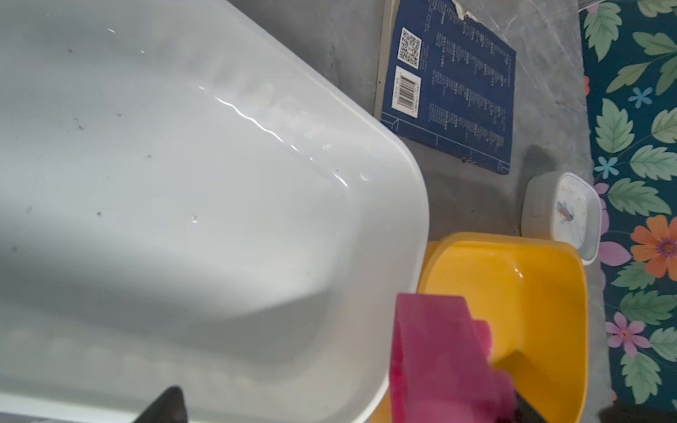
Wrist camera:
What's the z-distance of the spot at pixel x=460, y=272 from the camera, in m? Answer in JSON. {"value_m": 0.348}
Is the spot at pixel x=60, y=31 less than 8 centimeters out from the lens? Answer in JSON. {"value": false}
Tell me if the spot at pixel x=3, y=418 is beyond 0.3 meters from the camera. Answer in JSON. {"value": false}
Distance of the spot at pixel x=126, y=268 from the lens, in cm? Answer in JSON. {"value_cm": 19.6}
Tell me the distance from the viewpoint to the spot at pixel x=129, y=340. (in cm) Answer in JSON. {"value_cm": 19.9}
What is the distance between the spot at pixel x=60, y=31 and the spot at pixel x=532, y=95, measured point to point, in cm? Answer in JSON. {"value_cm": 45.6}
